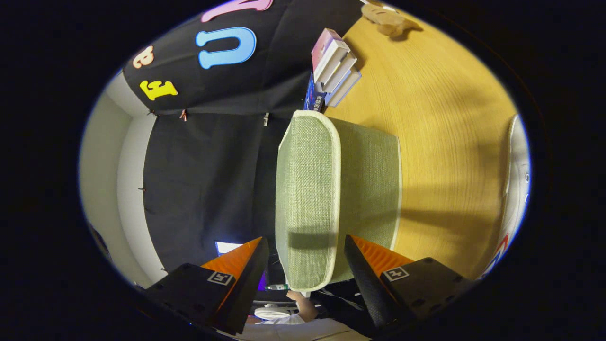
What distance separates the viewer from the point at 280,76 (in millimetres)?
713

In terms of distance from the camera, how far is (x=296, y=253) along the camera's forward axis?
14.1 cm

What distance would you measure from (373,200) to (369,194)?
0.041 feet

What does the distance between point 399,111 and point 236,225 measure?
1133mm

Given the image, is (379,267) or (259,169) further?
(259,169)

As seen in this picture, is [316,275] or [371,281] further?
[316,275]

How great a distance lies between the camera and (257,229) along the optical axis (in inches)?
39.22

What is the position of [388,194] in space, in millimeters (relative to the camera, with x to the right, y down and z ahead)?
(123, 31, 211)

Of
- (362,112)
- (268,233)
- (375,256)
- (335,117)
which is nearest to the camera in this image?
(375,256)

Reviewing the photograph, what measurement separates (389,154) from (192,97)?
1.324 m

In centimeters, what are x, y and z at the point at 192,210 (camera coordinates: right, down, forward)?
(-85.1, 29.2, 89.7)

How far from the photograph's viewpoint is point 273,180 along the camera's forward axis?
1.051 m

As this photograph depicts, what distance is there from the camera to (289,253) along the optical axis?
0.465 ft

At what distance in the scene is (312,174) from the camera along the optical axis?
0.148 metres

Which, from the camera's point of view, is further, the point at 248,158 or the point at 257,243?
the point at 248,158

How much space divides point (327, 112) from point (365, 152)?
1.258 feet

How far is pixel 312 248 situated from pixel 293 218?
43 millimetres

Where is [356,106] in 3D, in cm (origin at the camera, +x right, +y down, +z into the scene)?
(12.2, -20.1, 33.7)

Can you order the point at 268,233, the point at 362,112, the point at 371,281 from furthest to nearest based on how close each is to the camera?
the point at 268,233 > the point at 362,112 > the point at 371,281

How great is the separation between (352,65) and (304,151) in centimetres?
31.6

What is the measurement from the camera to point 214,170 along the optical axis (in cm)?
97.8

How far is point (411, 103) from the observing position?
0.184m

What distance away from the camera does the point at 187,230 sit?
85.3 centimetres
